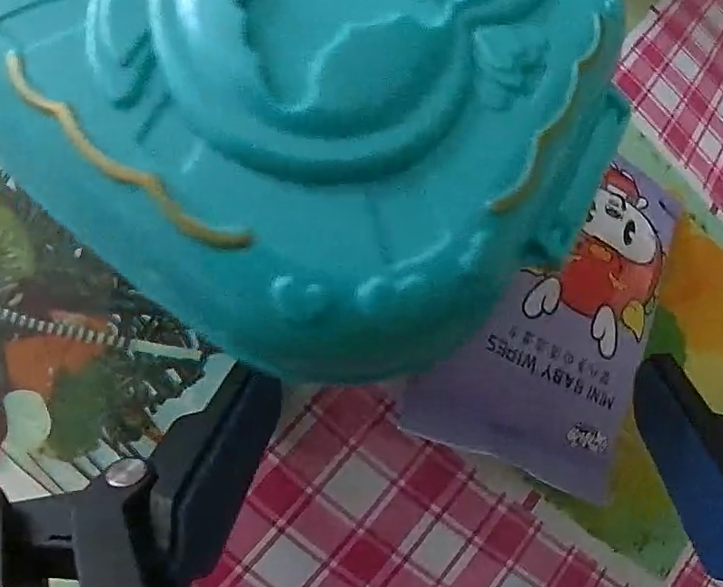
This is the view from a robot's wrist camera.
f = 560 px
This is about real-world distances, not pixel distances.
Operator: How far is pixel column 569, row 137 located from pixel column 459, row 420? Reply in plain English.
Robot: A string stretched from pixel column 569, row 137 to pixel column 459, row 420 would measure 3.4 inches.
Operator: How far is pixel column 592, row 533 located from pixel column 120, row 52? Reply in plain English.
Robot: A string stretched from pixel column 592, row 533 to pixel column 120, row 52 would measure 6.1 inches.
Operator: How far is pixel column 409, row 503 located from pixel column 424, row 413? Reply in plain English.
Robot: A string stretched from pixel column 409, row 503 to pixel column 424, row 413 would measure 0.9 inches.
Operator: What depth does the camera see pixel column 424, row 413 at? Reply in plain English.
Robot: From where the picture was taken, pixel column 424, row 413 is about 5.2 inches away.
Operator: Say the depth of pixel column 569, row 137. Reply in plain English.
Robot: The depth of pixel column 569, row 137 is 2.3 inches.
